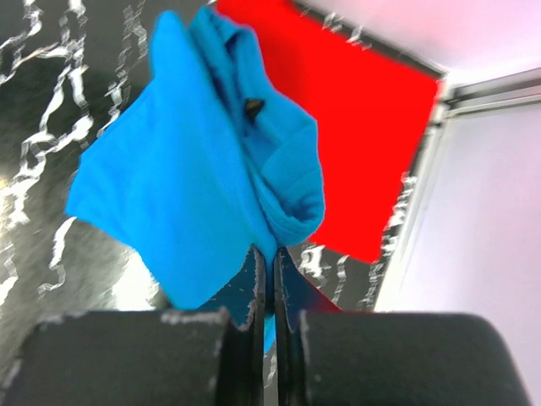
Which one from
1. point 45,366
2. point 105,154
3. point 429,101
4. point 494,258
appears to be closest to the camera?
point 45,366

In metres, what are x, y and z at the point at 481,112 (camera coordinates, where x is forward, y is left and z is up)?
(0.395, -0.250, 0.113)

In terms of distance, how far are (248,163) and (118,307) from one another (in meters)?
0.24

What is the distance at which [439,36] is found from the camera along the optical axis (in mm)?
325

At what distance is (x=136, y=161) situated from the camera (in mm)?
229

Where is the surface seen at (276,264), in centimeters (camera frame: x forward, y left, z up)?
(11.5, -0.1, -2.0)

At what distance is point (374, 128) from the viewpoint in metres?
0.36

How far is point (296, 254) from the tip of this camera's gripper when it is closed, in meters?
0.22

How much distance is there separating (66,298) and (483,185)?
17.64 inches

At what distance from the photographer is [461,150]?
409mm

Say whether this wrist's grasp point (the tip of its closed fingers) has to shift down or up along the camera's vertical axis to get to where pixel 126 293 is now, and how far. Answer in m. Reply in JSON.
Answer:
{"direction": "down", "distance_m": 0.066}

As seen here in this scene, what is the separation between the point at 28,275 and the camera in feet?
0.97

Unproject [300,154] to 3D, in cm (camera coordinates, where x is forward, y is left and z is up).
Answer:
(16.0, -1.3, 2.5)

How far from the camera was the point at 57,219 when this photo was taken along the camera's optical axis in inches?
11.71

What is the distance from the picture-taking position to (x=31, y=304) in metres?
0.30

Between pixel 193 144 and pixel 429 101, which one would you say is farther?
pixel 429 101

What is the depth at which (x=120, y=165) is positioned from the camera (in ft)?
0.78

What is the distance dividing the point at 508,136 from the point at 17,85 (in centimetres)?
47.7

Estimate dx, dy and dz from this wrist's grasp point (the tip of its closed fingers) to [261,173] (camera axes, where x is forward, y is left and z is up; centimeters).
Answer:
(1.1, 0.4, 3.5)

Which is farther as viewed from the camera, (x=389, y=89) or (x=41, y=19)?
(x=389, y=89)

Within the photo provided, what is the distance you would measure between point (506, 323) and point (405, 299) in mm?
121

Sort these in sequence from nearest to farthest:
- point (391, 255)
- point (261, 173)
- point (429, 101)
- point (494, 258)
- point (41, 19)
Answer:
point (261, 173), point (41, 19), point (494, 258), point (429, 101), point (391, 255)

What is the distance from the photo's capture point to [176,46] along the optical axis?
185 millimetres

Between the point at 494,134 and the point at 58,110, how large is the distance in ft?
1.46

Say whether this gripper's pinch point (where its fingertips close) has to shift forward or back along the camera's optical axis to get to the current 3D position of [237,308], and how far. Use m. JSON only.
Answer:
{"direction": "back", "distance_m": 0.071}

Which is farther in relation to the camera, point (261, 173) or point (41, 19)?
point (41, 19)

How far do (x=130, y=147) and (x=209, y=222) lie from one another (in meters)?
0.10
